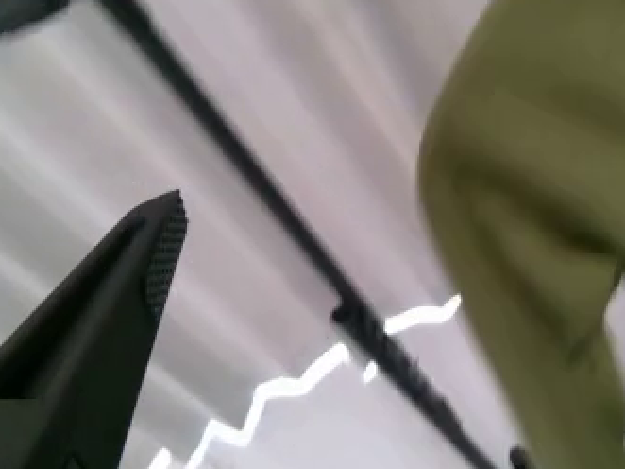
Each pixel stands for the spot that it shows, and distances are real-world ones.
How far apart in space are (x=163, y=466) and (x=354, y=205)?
0.90 meters

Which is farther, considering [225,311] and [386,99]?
[225,311]

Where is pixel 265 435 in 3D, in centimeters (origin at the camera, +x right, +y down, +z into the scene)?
(-11.4, 50.9, 157.2)

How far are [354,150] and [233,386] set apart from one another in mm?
706

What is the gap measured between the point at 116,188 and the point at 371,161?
49.3 centimetres

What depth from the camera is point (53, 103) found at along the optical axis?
1076mm

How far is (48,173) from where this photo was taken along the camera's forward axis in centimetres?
114.7

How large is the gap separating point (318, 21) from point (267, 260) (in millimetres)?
515

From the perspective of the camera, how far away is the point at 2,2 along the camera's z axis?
0.40 metres

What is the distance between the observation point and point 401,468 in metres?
1.30

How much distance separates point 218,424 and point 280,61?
0.97m

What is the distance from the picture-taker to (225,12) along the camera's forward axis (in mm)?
1034

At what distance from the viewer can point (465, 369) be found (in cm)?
137.3

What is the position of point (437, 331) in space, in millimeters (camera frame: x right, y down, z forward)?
(311, 240, 1493)

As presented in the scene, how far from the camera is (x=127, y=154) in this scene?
3.776 ft

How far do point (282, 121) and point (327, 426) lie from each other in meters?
0.75

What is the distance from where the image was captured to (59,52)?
3.370ft

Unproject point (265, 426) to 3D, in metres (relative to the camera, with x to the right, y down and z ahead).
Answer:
(-0.116, 0.492, 1.593)

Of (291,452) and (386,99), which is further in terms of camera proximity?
(291,452)

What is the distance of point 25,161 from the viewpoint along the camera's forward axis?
1129 mm
